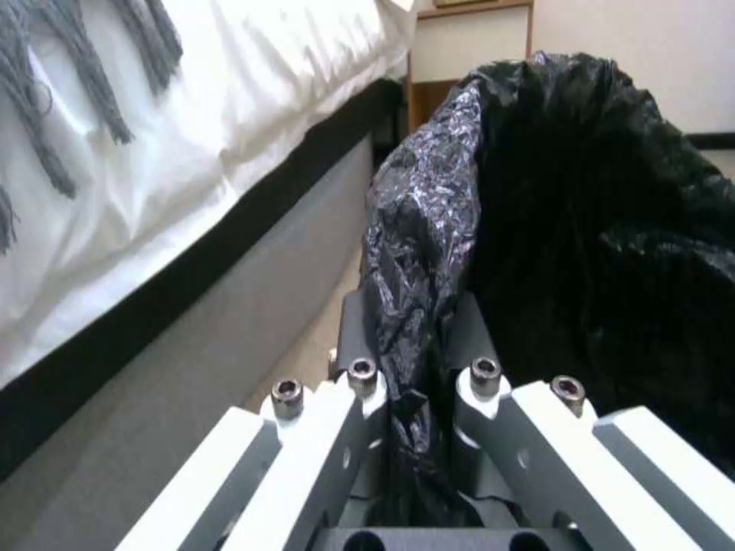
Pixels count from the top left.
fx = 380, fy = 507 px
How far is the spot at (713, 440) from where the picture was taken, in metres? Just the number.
0.188
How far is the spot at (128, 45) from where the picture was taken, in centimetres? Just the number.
32.5
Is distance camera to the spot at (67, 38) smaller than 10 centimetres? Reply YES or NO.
NO
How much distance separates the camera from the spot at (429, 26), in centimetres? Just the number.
120.0
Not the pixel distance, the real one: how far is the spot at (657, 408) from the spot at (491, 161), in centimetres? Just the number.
14.2
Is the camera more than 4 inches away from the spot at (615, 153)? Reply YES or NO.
YES
